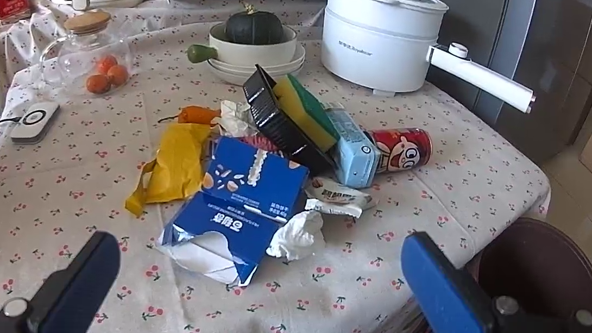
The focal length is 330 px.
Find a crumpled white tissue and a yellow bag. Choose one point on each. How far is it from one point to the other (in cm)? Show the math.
Crumpled white tissue: pixel (296, 235), depth ≈ 27.7 cm
Yellow bag: pixel (170, 167), depth ≈ 35.6 cm
Difference across the image ≈ 13.9 cm
Depth difference = 35.6 - 27.7 = 7.9 cm
Straight-line distance = √(difference across the image² + depth difference²) = √(13.9² + 7.9²) = 16.0 cm
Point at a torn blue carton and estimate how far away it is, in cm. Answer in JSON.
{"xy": [238, 205], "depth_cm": 31.2}
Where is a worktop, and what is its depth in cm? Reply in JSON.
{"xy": [252, 322], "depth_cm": 23.7}
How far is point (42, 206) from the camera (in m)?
0.321
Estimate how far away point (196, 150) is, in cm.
38.0
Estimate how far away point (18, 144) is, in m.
0.403
